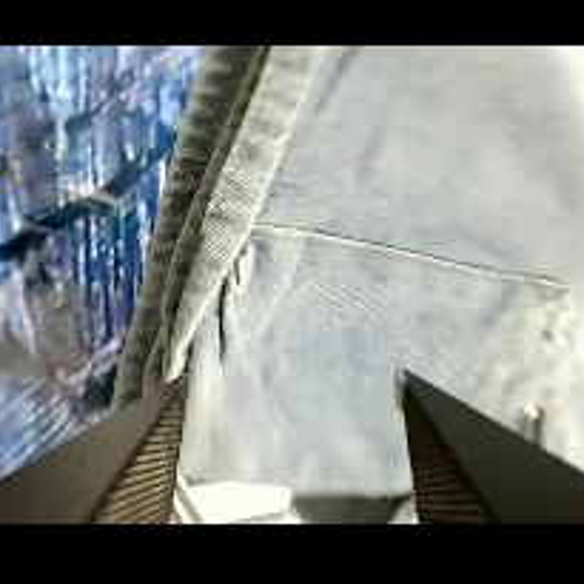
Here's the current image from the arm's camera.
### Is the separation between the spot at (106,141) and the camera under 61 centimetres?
yep

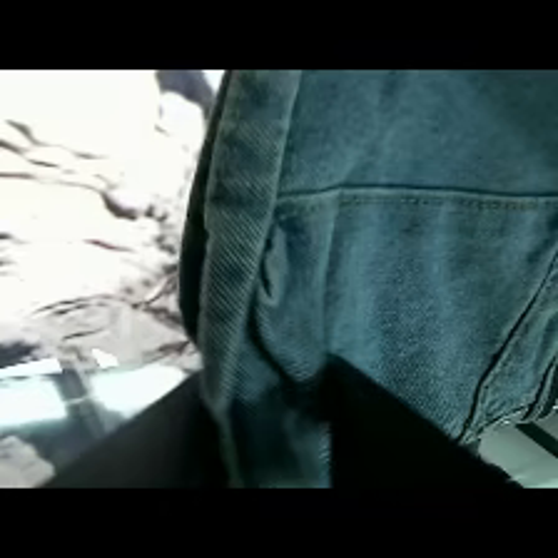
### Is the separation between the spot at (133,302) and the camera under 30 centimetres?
yep

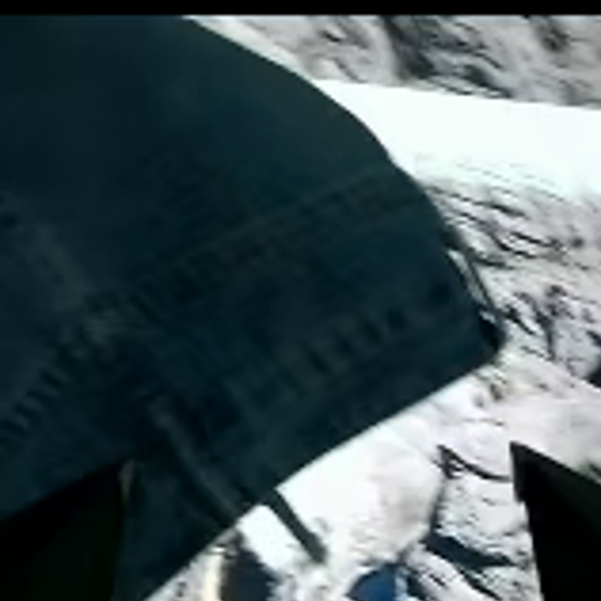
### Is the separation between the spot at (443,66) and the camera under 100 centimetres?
yep

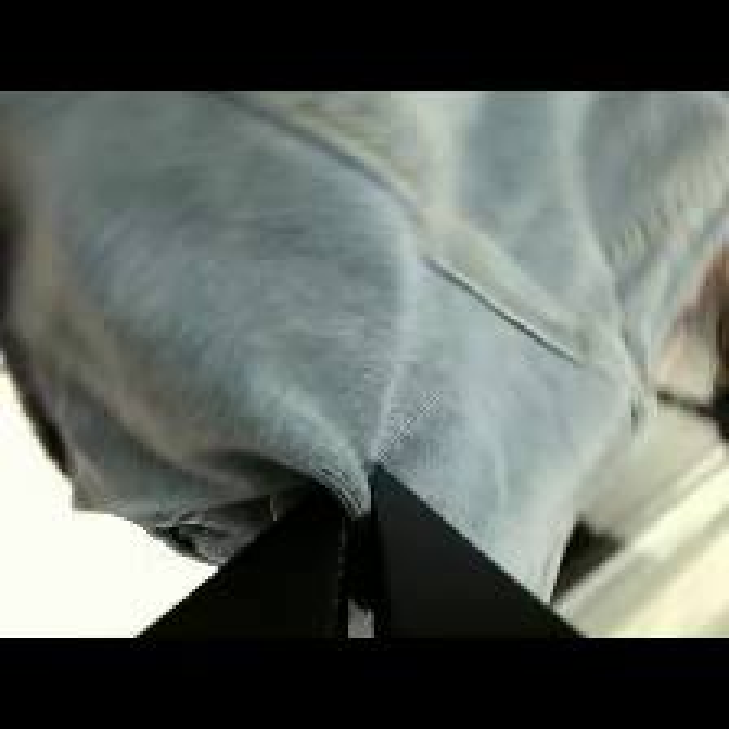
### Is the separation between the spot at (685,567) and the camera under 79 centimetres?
yep

